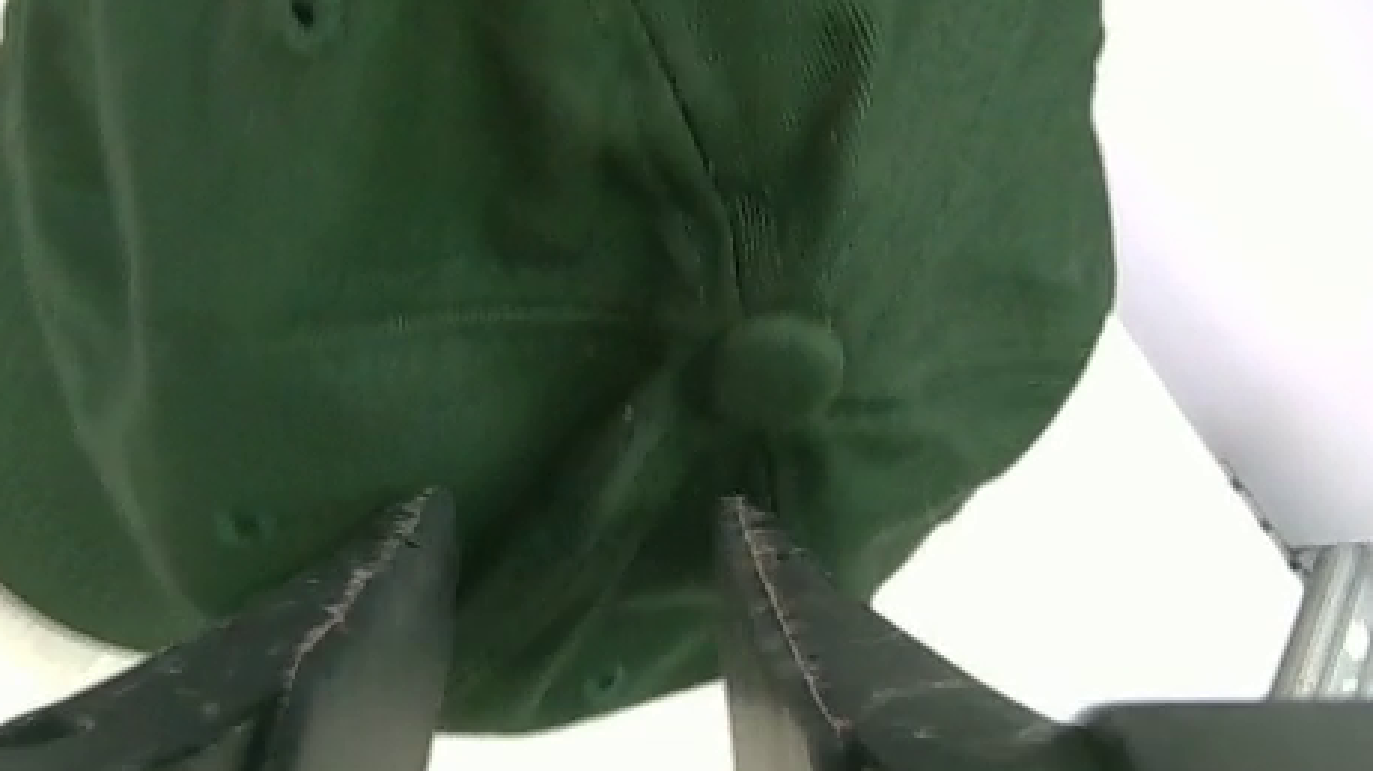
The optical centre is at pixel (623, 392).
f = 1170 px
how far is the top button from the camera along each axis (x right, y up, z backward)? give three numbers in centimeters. (1.8, 0.3, -13.9)
